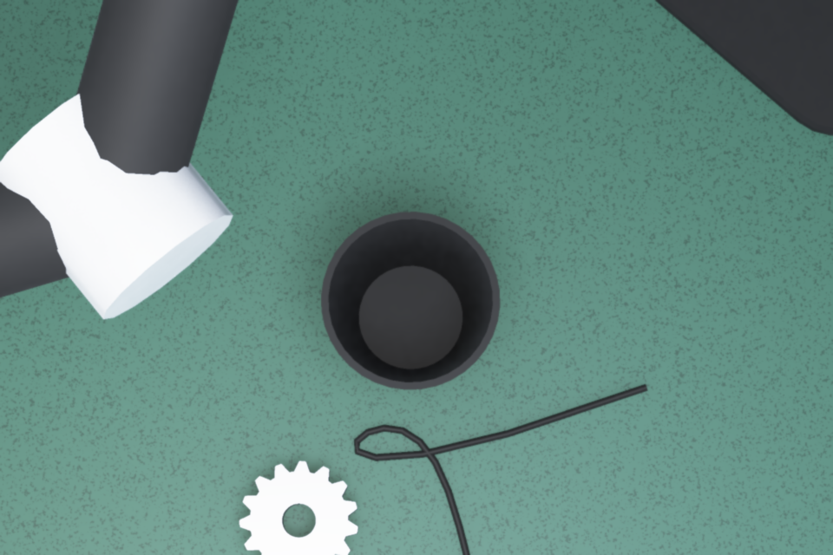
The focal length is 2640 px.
Depth reading at the gear at pixel [291, 495]? In cm, please.
Answer: 110.6 centimeters
Depth estimate for the surface at [478, 312], please. In cm, please.
Answer: 108.8 centimeters
Depth estimate for the cup at pixel [410, 300], please. In cm, please.
Answer: 112.8 centimeters
Could you estimate how far the surface at [672, 124] is from the camera? In cm, please.
Answer: 114.1 centimeters
i need the depth for the surface at [612, 388]
In cm, please.
Answer: 112.8 centimeters
